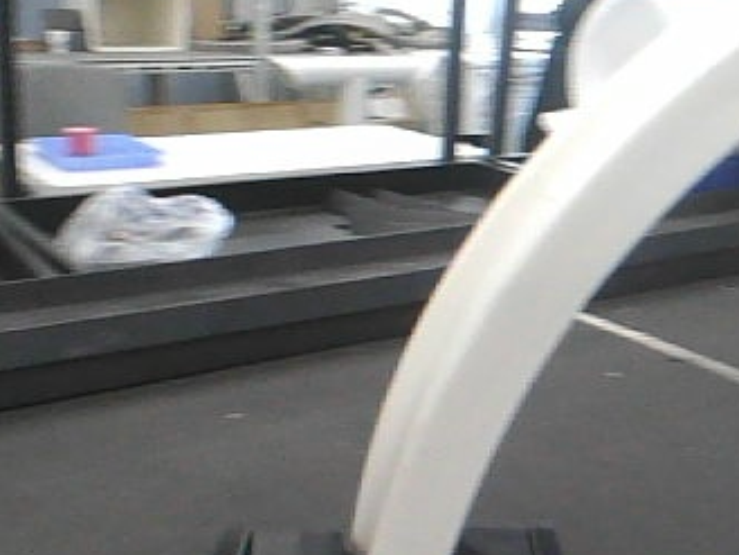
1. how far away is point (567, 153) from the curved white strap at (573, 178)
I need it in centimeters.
Estimated: 0.5 cm.
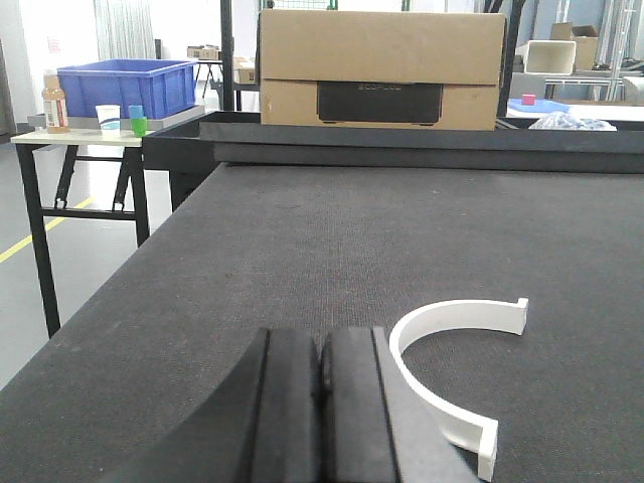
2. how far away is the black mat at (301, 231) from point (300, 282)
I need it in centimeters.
Estimated: 14.2 cm.
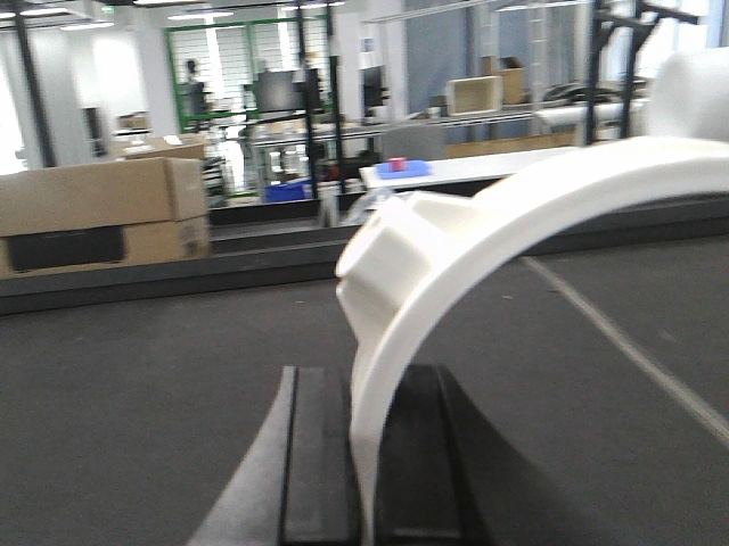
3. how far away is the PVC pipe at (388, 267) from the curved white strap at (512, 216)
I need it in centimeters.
Estimated: 2.1 cm.
